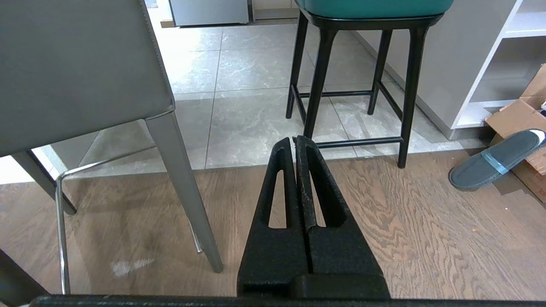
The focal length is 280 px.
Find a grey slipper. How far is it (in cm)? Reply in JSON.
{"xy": [489, 163], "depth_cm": 89.0}
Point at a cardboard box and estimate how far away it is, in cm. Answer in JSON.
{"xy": [518, 117], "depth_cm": 92.8}
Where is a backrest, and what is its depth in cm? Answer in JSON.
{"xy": [84, 82], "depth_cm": 33.2}
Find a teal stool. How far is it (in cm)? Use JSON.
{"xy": [385, 15], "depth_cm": 65.1}
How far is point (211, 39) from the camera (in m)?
2.030
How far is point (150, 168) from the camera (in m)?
1.048
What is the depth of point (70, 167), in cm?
102.3
